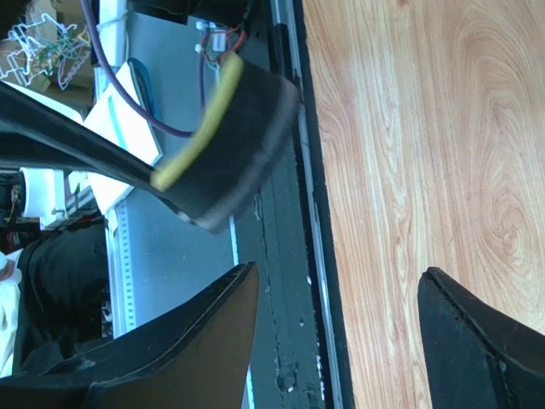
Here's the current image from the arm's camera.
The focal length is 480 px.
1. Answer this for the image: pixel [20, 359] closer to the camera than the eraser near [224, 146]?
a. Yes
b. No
b
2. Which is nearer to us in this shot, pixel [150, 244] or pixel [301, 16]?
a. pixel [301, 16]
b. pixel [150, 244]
a
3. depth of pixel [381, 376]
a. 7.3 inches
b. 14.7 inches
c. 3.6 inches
b
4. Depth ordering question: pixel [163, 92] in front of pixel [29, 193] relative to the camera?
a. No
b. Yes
b
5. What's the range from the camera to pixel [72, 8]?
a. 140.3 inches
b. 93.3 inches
a
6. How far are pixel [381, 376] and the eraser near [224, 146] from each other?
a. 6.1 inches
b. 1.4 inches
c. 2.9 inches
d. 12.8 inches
d
